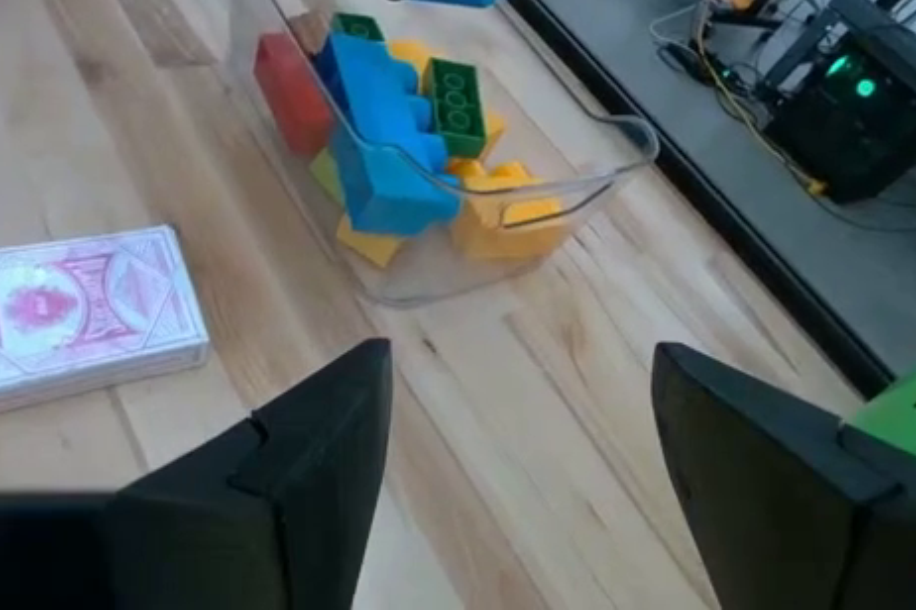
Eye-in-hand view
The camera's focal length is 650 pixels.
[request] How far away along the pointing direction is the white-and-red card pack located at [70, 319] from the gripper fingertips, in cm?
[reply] 14.0 centimetres.
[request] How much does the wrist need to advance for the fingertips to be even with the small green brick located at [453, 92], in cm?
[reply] 31.6 centimetres.
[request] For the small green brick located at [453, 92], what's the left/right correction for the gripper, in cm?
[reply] 1.9 centimetres to the left.
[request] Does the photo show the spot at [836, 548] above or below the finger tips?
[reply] Below.
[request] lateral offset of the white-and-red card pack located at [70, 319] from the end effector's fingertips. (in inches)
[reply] 6.8 inches to the left.
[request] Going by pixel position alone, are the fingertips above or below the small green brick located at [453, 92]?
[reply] Below.
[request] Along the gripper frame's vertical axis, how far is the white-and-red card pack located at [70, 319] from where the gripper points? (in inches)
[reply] 2.4 inches down.
